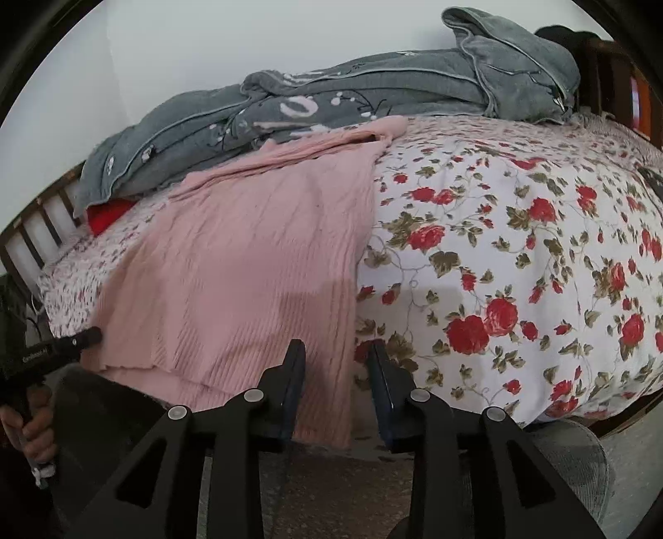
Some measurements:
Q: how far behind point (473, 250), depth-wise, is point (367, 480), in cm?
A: 29.8
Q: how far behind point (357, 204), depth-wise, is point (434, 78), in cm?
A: 23.5
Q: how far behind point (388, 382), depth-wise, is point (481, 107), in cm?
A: 34.4
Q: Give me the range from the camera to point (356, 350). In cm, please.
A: 13.1
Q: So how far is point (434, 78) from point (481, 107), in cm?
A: 13.3
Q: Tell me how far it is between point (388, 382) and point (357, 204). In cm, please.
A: 12.5
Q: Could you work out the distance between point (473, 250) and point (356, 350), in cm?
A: 8.6
